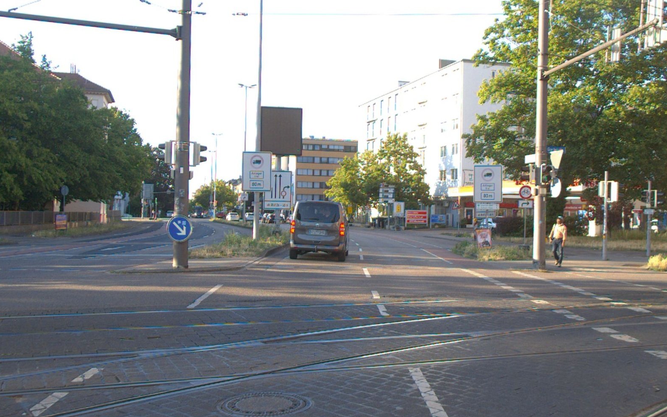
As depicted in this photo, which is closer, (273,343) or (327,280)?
(273,343)

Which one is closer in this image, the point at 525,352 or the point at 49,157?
the point at 525,352

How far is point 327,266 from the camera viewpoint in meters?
21.0

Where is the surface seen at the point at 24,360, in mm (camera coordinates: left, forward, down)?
(3271, 7226, 1538)

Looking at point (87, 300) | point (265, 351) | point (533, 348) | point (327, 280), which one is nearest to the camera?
point (265, 351)

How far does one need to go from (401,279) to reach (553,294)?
381cm

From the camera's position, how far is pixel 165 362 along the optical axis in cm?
722

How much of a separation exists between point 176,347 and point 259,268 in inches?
434

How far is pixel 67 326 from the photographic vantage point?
30.6 feet

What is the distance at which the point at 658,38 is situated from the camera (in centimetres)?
1615

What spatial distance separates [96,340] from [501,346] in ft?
16.2

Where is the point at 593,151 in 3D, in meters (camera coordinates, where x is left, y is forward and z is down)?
(-13.16, 34.73, -2.77)

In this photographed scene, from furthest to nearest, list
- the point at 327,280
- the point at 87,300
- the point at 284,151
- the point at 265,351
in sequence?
the point at 284,151 > the point at 327,280 > the point at 87,300 > the point at 265,351

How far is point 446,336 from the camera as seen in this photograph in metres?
9.14

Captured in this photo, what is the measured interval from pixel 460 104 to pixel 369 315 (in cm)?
7031

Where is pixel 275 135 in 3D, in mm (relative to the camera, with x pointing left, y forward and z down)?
(3384, 40090, -4071)

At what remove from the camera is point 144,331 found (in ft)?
30.3

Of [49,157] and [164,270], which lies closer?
[164,270]

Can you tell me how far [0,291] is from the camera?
13.1m

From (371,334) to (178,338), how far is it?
8.27 ft

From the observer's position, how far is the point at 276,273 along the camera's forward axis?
58.4ft

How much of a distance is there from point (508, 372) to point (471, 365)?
0.44 metres

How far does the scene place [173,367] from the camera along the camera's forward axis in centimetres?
689
